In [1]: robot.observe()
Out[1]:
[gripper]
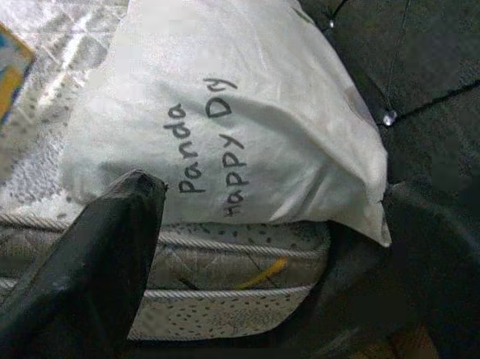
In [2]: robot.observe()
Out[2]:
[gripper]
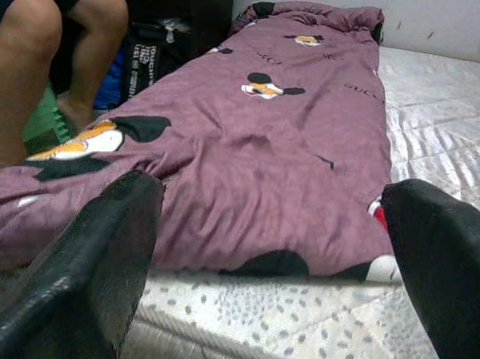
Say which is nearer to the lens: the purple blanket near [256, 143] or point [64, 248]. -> Point [64, 248].
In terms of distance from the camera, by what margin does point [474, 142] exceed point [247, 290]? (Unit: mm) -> 334 millimeters.
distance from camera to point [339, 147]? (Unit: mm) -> 510 millimeters.
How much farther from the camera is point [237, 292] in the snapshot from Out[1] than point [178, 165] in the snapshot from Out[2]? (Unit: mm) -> 82 millimeters.
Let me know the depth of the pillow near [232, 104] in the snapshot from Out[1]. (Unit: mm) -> 305 millimeters.
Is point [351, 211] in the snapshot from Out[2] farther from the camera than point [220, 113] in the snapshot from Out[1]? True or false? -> True.
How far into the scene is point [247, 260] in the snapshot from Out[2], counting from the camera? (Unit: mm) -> 323 millimeters.
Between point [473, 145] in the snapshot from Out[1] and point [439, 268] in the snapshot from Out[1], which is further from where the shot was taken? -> Point [473, 145] in the snapshot from Out[1].
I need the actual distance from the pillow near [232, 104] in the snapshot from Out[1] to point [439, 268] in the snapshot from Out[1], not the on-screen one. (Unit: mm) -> 253 millimeters.
